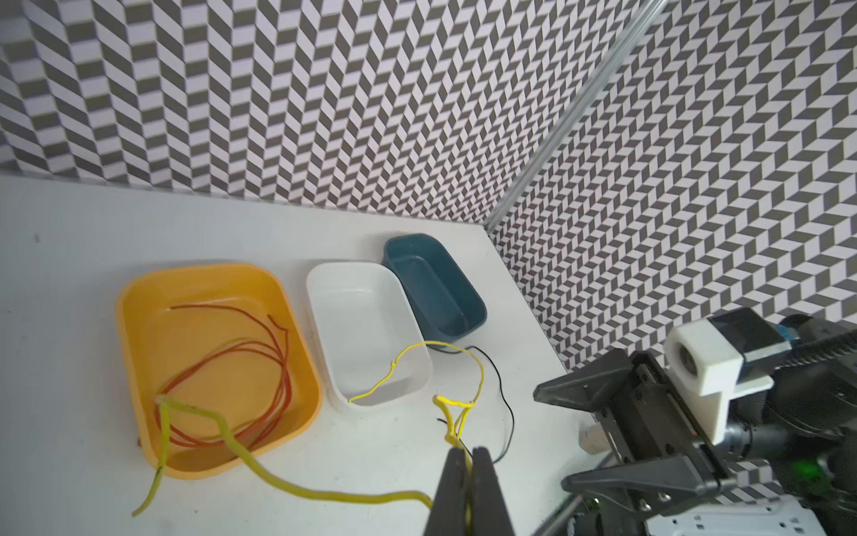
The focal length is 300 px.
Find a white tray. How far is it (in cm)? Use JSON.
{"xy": [364, 319], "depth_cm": 57.9}
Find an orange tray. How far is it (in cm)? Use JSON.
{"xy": [168, 339], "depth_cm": 39.1}
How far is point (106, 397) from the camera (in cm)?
34.1
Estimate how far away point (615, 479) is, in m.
0.190
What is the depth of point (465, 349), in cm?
68.5
